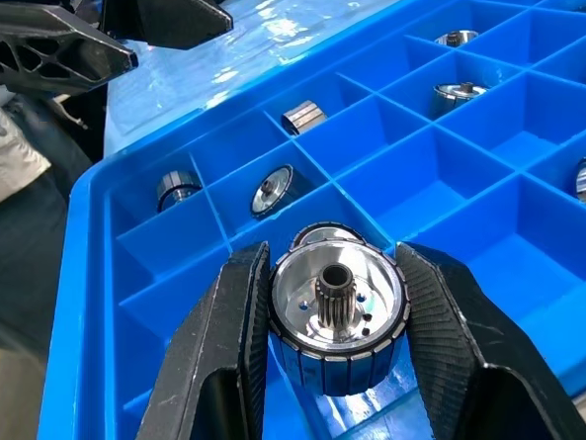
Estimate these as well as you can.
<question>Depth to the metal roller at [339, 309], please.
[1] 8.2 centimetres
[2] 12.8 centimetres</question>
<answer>1</answer>
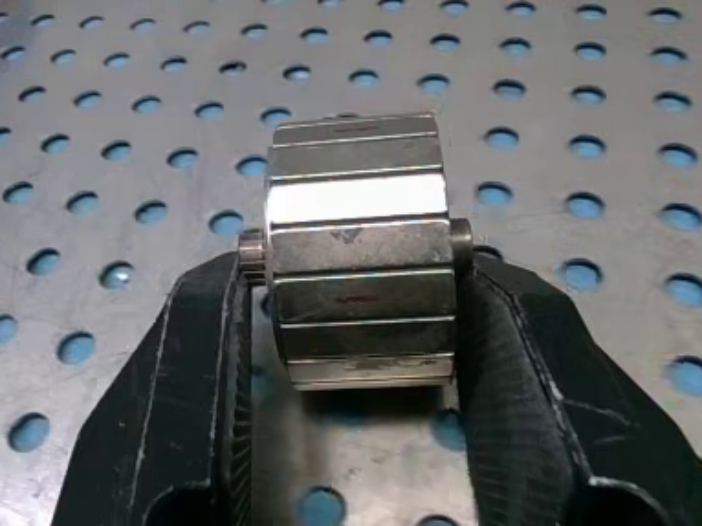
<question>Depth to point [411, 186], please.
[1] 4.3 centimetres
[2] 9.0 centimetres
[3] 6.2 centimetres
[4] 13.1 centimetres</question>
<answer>2</answer>
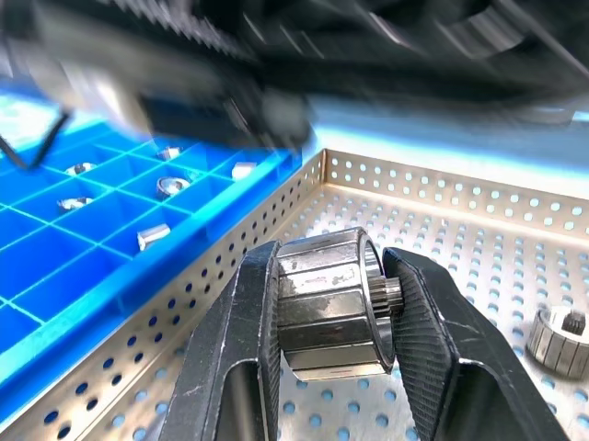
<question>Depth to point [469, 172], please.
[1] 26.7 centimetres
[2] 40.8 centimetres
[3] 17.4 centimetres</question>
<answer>2</answer>
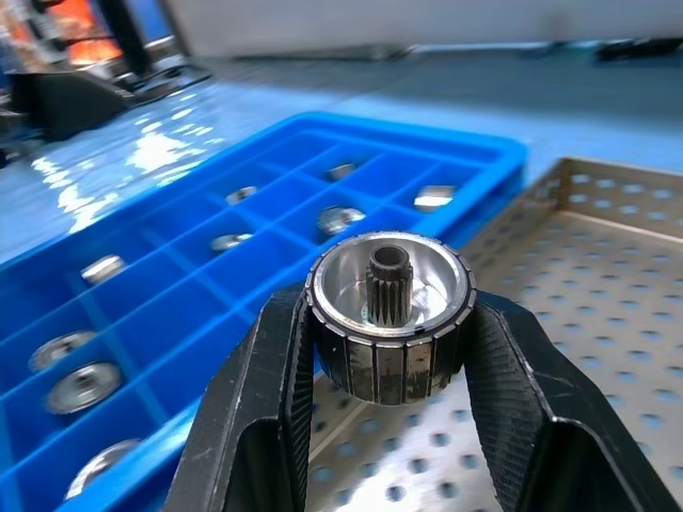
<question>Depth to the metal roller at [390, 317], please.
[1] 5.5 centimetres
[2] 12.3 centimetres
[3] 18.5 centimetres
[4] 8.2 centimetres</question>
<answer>4</answer>
